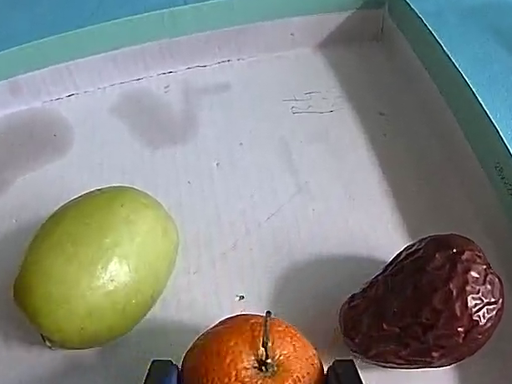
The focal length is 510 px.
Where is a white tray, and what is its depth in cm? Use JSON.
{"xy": [298, 149], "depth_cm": 18.2}
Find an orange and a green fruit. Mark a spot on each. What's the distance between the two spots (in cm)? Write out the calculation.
Orange: pixel (251, 379), depth ~ 10.8 cm
Green fruit: pixel (98, 262), depth ~ 12.4 cm
Offset in the image plane ~ 4.5 cm
Depth offset = 12.4 - 10.8 = 1.6 cm
Straight-line distance = sqrt(offset in the image plane**2 + depth offset**2) = sqrt(4.5**2 + 1.6**2) = 4.8 cm
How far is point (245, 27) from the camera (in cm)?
20.2
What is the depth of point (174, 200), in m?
0.174
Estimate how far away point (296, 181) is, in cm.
17.4
